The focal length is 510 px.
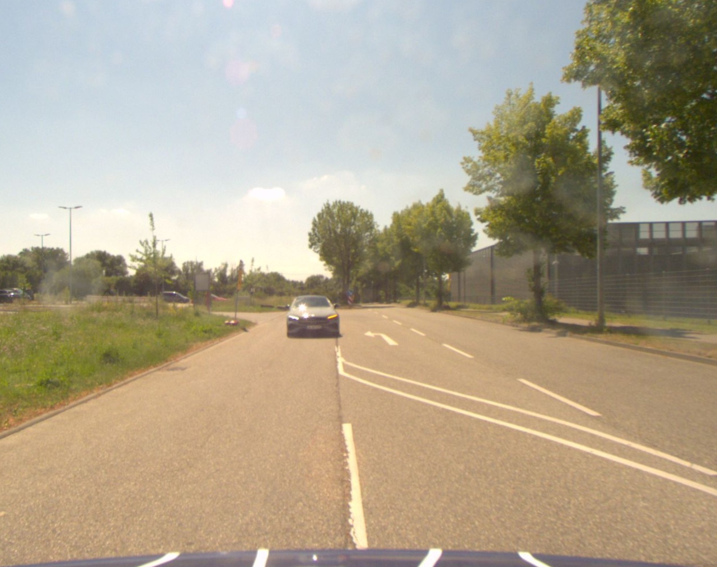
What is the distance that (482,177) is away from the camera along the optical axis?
21.5m

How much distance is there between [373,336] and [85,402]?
42.2ft

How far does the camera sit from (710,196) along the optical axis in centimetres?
1175

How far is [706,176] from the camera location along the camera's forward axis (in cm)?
1118

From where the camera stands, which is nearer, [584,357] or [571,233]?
[584,357]

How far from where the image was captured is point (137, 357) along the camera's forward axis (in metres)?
10.5

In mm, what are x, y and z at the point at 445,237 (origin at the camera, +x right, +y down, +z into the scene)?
(5364, -3053, 36620)

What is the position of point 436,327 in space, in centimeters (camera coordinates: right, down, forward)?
(304, 194, 2292)

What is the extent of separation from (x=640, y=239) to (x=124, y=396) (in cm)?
4930

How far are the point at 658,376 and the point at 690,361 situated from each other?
1.61 m

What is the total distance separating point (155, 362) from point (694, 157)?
37.7 ft

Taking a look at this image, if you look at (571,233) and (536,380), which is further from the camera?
(571,233)

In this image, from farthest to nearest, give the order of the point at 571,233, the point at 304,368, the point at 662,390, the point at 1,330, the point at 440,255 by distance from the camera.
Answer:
the point at 440,255, the point at 571,233, the point at 1,330, the point at 304,368, the point at 662,390

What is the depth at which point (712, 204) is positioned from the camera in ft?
42.6

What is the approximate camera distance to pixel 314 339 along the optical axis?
59.1 feet

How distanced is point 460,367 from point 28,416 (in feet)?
27.8

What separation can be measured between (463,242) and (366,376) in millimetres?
29130

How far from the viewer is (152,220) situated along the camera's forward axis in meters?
20.9

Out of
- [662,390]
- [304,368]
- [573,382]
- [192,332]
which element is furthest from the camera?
[192,332]

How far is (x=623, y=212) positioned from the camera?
2084cm

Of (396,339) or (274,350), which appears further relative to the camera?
(396,339)

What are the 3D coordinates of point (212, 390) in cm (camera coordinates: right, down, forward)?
(-261, 188, 852)

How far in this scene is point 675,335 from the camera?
18567 mm
